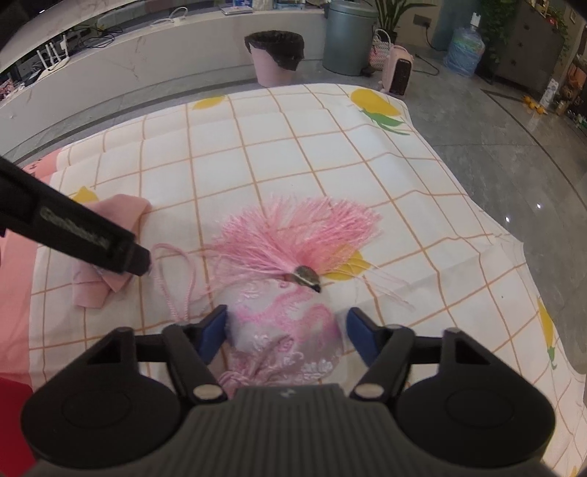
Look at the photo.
point (413, 27) depth from viewpoint (inches) = 54.4
z offset point (207, 242) from point (306, 367) (inches) = 2.7
camera depth of point (170, 164) (inches) = 8.7
camera-nearest of point (229, 332) and point (207, 273) = point (229, 332)
distance from camera to point (491, 138) (inches) = 41.2
